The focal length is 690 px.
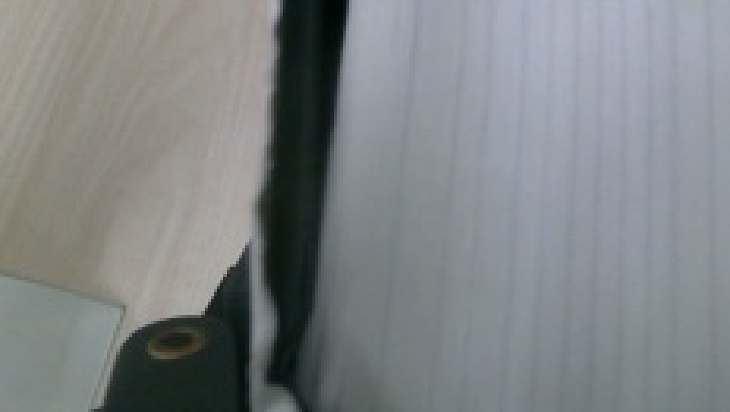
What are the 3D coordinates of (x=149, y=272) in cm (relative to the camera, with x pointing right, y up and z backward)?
(-8.0, -2.5, -26.3)

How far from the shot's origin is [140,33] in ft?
0.934

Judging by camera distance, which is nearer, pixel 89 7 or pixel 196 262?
pixel 196 262

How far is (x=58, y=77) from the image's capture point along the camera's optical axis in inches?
11.13

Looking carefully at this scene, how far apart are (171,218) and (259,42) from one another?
79mm

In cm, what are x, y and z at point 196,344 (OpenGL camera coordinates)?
(-1.8, -1.5, -7.6)

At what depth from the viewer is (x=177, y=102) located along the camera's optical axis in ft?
0.909

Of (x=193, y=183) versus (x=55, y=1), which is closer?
(x=193, y=183)

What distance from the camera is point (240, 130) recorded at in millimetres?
273

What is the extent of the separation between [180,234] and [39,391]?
0.244 feet

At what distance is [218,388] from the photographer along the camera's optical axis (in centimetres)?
6.9

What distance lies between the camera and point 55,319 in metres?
0.262

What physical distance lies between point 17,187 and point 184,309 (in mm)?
83

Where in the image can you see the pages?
[564,165]

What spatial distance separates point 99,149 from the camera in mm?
275

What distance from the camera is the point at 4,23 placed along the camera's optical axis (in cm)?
28.9

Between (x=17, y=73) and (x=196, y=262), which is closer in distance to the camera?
(x=196, y=262)

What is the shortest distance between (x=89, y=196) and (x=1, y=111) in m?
0.053
